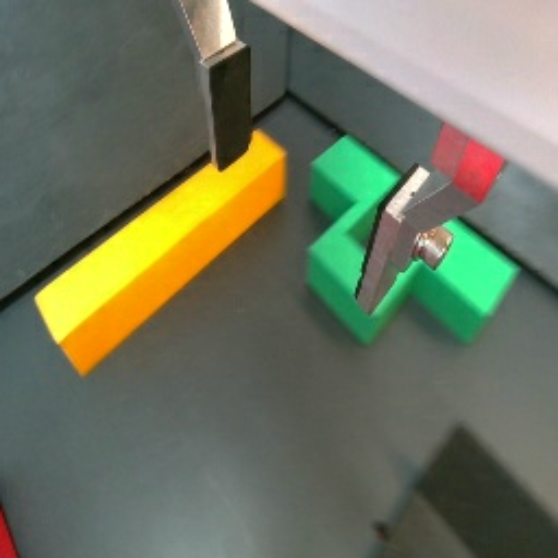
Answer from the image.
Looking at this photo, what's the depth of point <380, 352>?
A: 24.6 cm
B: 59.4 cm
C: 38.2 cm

A

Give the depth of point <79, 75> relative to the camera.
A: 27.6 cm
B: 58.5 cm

A

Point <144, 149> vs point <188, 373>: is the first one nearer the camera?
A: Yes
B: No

B

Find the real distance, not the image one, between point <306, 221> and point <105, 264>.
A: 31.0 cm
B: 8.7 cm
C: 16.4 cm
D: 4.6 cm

C

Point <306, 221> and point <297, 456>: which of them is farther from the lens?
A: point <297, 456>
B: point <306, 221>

B

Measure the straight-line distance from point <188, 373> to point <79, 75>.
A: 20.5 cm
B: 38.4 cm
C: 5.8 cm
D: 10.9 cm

A

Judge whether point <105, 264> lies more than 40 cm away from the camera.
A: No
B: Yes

A

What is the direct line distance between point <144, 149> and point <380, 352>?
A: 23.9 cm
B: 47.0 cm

A

